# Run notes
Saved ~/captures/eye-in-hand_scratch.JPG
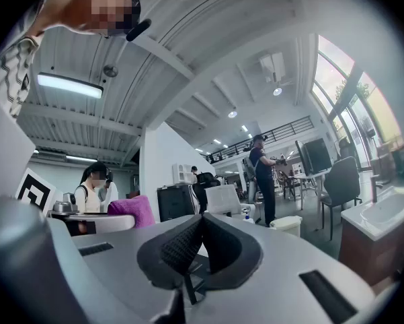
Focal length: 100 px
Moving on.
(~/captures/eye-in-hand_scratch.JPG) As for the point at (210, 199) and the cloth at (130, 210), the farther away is the point at (210, 199).
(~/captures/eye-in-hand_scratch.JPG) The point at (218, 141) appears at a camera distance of 7.26 m.
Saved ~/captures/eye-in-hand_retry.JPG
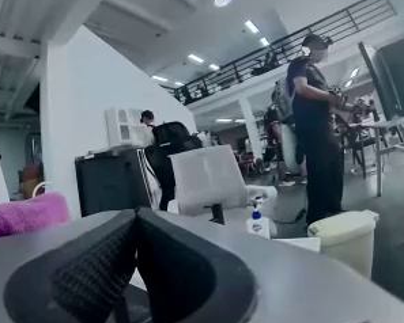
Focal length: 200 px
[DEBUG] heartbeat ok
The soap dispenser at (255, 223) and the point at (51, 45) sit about 2.30 m from each other.
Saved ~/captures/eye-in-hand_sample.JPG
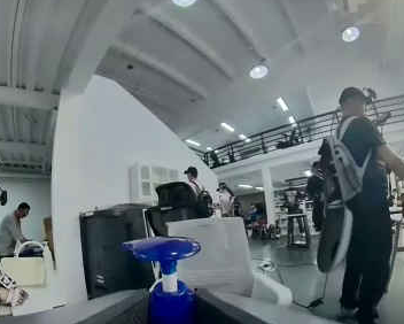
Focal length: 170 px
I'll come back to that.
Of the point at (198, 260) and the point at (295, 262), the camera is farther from the point at (295, 262).
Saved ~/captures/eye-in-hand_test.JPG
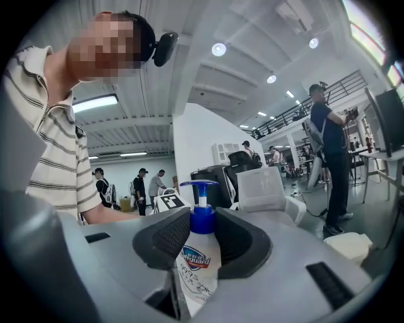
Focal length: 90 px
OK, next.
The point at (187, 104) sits 3.02 m from the camera.
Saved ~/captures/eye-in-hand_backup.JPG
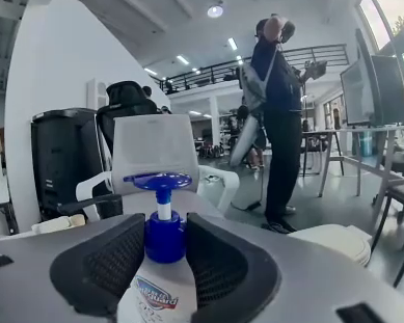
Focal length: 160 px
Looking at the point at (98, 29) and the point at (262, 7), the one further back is the point at (262, 7).
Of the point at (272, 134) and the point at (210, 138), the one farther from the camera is the point at (210, 138).
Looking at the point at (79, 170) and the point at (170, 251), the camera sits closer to the point at (170, 251).
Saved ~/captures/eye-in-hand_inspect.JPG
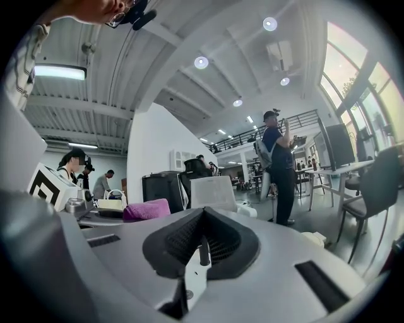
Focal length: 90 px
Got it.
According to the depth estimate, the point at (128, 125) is 2.04 m from the camera.
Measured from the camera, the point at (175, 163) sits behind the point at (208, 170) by 1.65 m.
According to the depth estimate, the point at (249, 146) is 5.17 m from the camera.
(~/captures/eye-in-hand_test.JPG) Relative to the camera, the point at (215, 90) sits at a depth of 4.58 m.
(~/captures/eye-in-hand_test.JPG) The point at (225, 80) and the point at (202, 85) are 1.30 m apart.
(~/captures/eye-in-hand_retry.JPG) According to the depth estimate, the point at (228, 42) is 6.66 m from the camera.
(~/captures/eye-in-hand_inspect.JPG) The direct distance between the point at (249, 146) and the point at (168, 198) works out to 5.20 m.
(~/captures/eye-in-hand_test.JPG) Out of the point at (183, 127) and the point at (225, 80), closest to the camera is the point at (183, 127).
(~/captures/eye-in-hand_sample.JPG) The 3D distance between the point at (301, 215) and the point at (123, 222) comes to 4.05 m.
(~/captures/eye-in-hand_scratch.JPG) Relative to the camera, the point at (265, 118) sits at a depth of 5.25 m.
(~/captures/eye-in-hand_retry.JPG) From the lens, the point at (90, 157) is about 1.64 m away.
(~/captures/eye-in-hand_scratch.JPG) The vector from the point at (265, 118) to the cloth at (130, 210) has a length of 6.98 m.
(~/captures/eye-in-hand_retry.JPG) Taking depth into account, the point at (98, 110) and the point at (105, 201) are 1.82 m apart.
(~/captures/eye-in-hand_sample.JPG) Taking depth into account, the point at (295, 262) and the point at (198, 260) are 2.49 m apart.
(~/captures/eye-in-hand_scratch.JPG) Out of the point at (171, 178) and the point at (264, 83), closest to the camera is the point at (171, 178).
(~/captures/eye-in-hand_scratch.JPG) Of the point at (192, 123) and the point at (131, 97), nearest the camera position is the point at (131, 97).
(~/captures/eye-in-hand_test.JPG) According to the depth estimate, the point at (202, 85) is 4.31 m from the camera.
